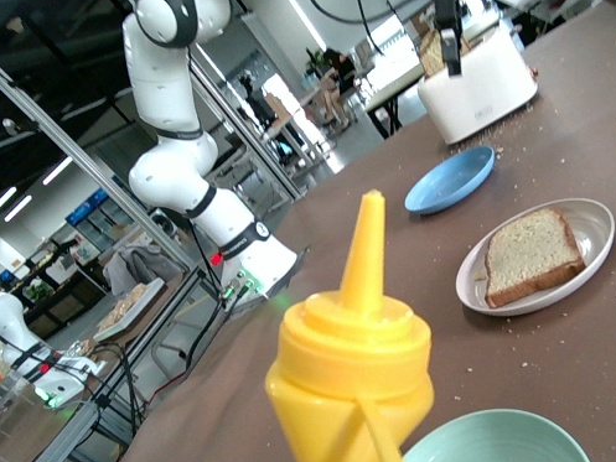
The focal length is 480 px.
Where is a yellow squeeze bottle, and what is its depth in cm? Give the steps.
Location: (348, 385)
Opposite edges: (271, 400), (430, 384)
Apparent size = √((430 - 271)² + (400 - 384)²) = 160 px
Actual size ≈ 3.8 cm
Depth = focal length × actual size / apparent size = 480 × 3.8 / 160 = 11.4 cm
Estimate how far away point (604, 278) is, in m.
0.503
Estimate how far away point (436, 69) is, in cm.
106.5
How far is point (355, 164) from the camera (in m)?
1.669
